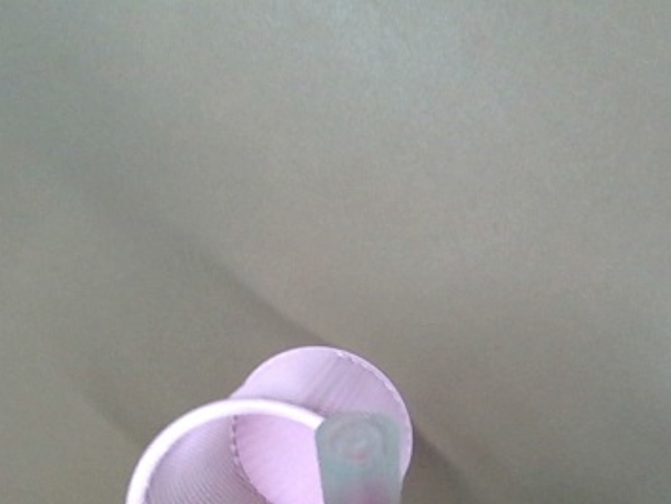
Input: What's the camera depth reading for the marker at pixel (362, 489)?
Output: The camera is 13.3 cm from the marker at pixel (362, 489).
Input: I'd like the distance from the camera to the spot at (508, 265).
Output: Depth: 30.4 cm.
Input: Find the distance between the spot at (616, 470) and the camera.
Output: 30.2 cm.
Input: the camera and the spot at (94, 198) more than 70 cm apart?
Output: no
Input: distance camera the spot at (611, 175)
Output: Looks like 29.3 cm.
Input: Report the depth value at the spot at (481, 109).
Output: Depth: 30.1 cm.
